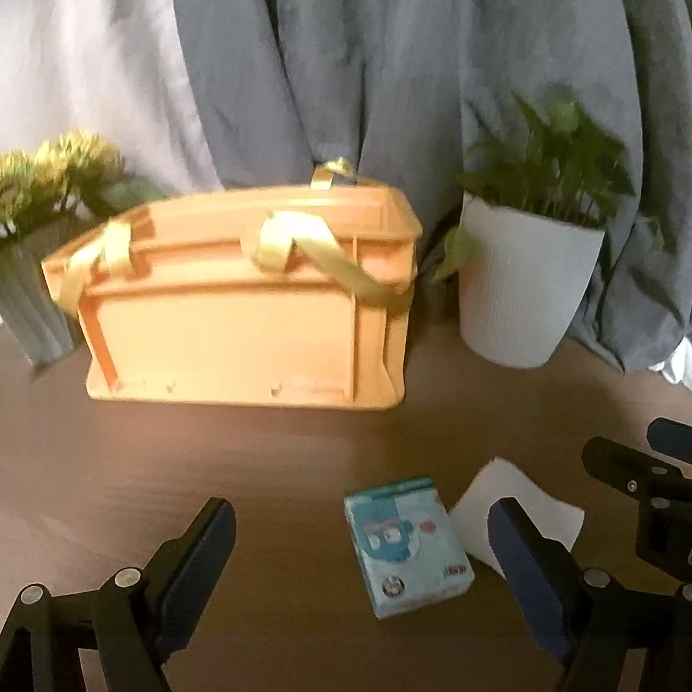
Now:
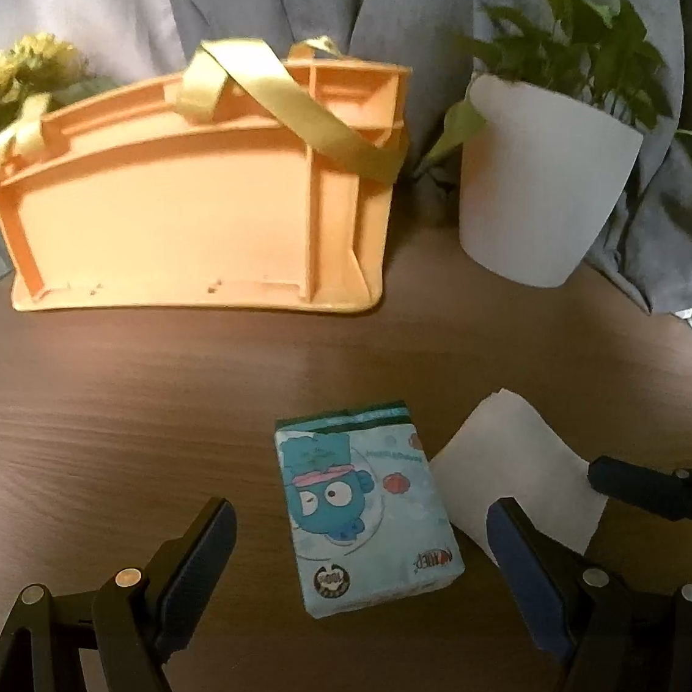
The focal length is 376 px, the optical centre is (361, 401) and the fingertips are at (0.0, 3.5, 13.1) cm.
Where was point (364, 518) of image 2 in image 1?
[409, 548]
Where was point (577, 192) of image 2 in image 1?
[552, 288]
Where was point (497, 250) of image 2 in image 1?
[491, 341]
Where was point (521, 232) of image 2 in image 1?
[508, 328]
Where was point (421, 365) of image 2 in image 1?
[437, 445]
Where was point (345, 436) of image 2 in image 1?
[392, 499]
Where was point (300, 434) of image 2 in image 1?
[362, 500]
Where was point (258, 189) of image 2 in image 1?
[313, 320]
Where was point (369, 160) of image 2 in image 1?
[393, 302]
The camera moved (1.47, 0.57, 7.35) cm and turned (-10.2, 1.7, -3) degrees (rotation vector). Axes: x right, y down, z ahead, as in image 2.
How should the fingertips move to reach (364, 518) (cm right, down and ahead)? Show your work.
Match in image 1: (409, 548)
Lens distortion: too large to triangulate
Depth ~ 11.6 cm
Right of the camera = (x - centre x) * depth / focal length = (364 - 361) * 11.6 / 376 = 0.1 cm
Down from the camera = (y - centre y) * depth / focal length = (518 - 401) * 11.6 / 376 = 3.6 cm
From the fingertips = (right, down, depth) - fingertips = (0.1, 3.6, 11.6) - (0.0, 3.5, 13.1) = (0.1, 0.1, -1.5) cm
Is that point where the fingertips would close? yes
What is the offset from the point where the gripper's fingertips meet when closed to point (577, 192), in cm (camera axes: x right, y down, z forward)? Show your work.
Match in image 1: (552, 288)
Lens distortion: too large to triangulate
Depth ~ 19.4 cm
Right of the camera ~ 14.6 cm
Down from the camera ~ -14.1 cm
From the fingertips = (right, down, depth) - fingertips = (14.6, -14.1, 19.4) - (0.0, 3.5, 13.1) = (14.6, -17.6, 6.3) cm
Is that point where the fingertips would close? no
